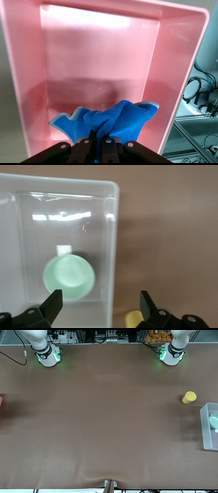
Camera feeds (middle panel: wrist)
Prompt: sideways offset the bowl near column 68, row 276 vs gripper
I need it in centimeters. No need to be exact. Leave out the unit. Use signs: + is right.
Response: -10

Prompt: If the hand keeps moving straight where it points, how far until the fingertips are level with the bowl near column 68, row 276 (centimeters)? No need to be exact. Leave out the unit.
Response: 20

